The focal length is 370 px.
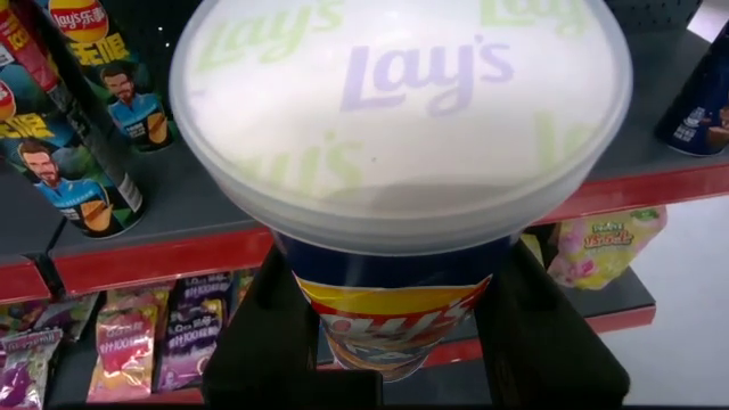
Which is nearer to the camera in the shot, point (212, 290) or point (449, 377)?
point (212, 290)

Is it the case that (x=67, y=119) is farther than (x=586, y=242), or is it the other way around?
(x=586, y=242)

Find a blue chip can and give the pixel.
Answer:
[399,171]

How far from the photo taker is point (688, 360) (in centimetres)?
117.2

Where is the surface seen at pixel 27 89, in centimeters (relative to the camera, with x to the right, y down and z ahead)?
(-24.2, -9.0, 26.9)

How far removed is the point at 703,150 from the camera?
0.400 meters

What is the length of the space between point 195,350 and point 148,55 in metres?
0.509

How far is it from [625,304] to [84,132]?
2.951 ft

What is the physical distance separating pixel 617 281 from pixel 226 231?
779 mm

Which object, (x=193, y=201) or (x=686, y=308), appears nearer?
(x=193, y=201)

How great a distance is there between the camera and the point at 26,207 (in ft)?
1.340

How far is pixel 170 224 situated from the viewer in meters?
0.376

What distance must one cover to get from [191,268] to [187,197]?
0.078m

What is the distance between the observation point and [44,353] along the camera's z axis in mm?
704

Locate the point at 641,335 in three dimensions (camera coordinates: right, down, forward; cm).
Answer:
(91.0, 39.9, 121.8)

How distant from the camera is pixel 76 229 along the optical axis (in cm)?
38.1

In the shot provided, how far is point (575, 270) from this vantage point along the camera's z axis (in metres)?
0.724

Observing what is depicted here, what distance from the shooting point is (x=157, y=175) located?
16.90 inches
